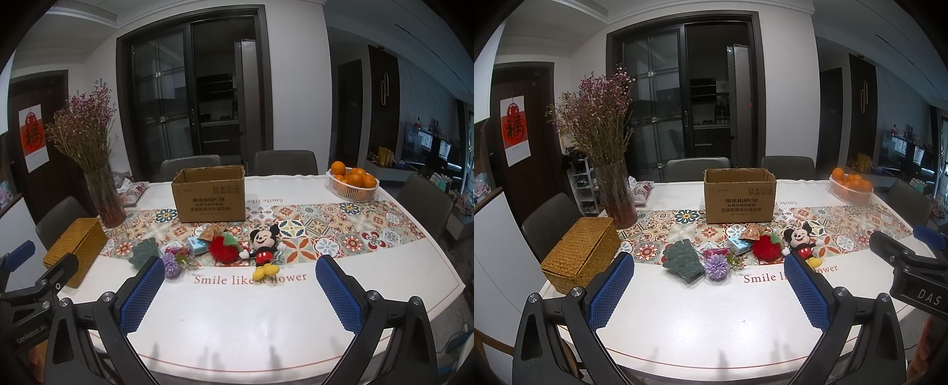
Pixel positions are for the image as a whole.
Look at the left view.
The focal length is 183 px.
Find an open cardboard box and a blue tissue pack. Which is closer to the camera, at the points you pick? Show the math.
Open cardboard box: at (209, 194), depth ≈ 56.0 cm
Blue tissue pack: at (197, 245), depth ≈ 47.3 cm
Compare the depths: 47.3 < 56.0
Answer: blue tissue pack
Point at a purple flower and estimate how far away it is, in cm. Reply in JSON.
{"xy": [171, 265], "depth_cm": 40.1}
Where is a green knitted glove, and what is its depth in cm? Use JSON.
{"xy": [144, 252], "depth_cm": 44.3}
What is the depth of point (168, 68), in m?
1.34
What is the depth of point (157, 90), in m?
1.46
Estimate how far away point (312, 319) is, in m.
0.30
